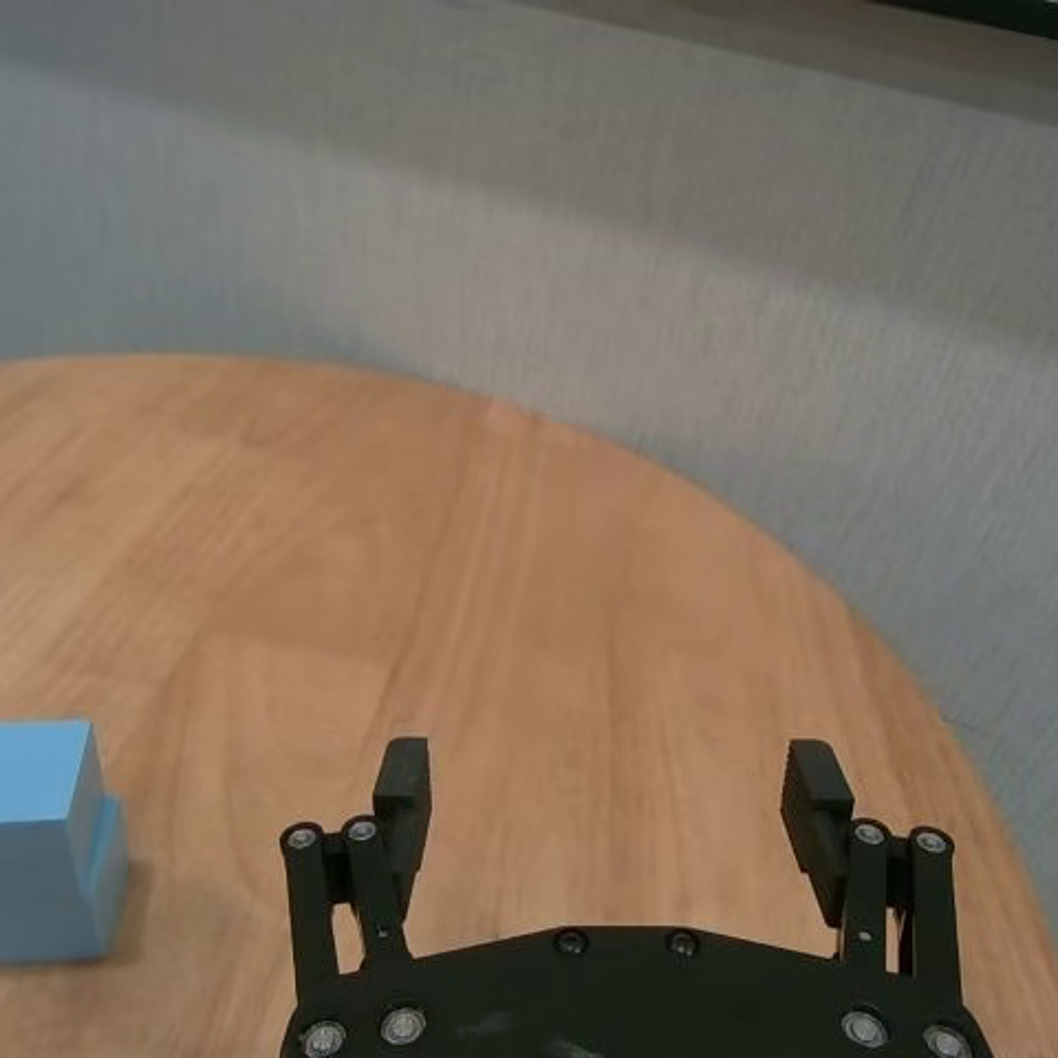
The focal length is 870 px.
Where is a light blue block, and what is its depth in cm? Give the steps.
Pixel: (5, 825)
Endpoints: (9, 724), (9, 902)
Size in the image = 902 - 724 = 178 px
Actual size ≈ 4.2 cm
Distance from the camera = focal length * actual size / size in the image = 870 * 4.2 / 178 = 20.5 cm
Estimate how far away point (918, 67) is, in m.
0.38
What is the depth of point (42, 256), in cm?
60.1
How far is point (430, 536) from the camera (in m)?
0.41
